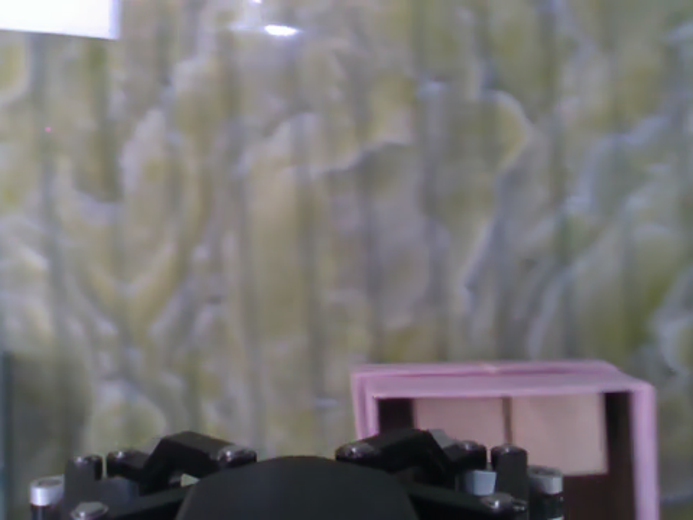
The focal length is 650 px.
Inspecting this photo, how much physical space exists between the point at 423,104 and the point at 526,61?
6.8 cm

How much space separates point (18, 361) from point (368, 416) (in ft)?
0.722

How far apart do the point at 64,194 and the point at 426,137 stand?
0.224m

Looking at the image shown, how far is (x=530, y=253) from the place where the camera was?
0.409m

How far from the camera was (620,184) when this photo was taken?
41.2 centimetres

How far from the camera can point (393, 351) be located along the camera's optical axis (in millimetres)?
406

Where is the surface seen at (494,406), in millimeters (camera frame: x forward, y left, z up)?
(351, -78, -77)

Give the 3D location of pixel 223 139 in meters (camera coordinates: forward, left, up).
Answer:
(0.395, 0.076, 0.074)

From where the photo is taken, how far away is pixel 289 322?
402mm

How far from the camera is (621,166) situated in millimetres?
412

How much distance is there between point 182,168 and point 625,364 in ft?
0.979

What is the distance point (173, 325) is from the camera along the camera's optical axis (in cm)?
39.8

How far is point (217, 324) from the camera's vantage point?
15.72 inches

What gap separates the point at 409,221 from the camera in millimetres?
404

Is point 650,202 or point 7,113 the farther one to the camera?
point 650,202

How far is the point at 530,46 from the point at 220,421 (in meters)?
0.298

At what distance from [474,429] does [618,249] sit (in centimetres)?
15.2

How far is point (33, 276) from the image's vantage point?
391 millimetres

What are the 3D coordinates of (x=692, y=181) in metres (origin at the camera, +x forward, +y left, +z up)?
(0.415, -0.212, 0.048)
